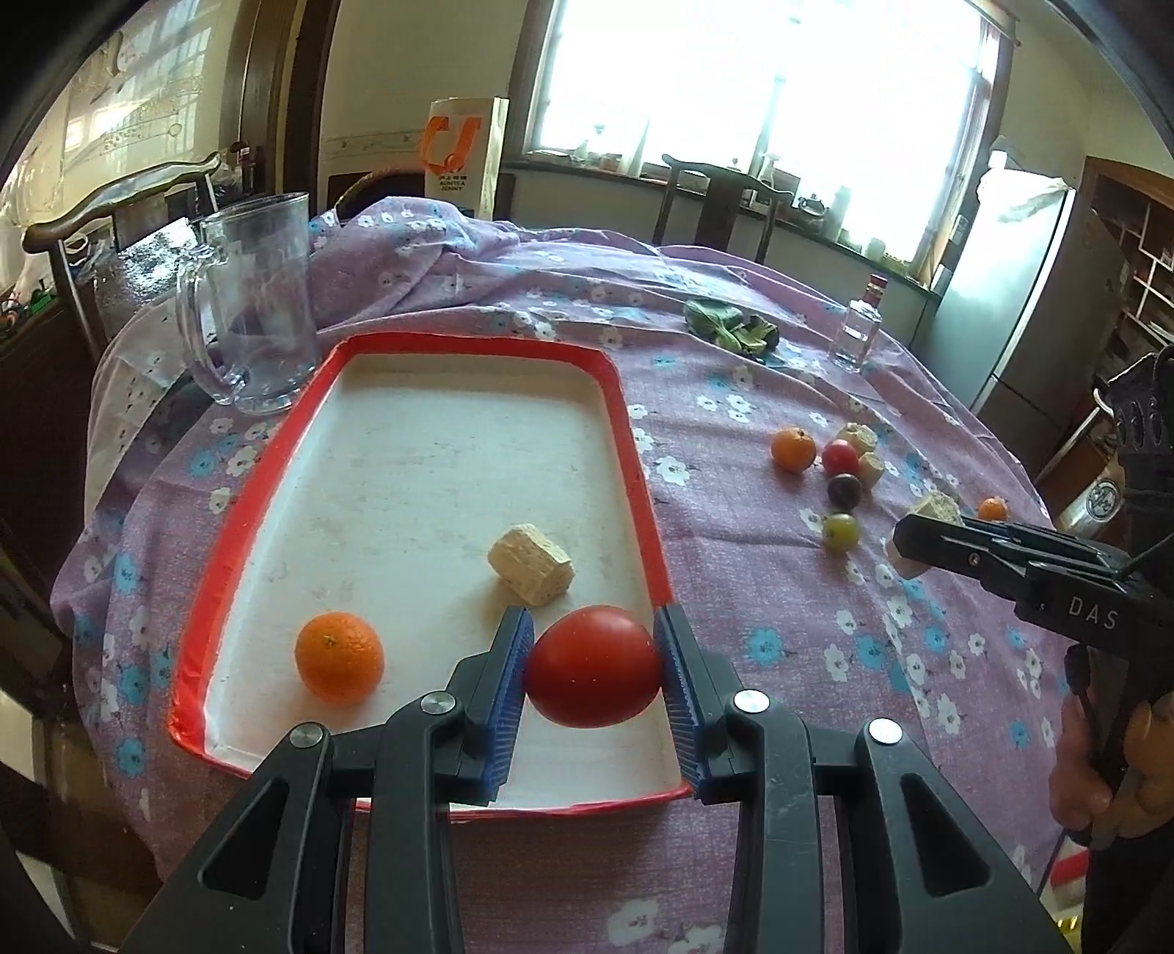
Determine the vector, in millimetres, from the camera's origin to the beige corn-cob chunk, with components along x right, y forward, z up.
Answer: (-28, 192, -27)
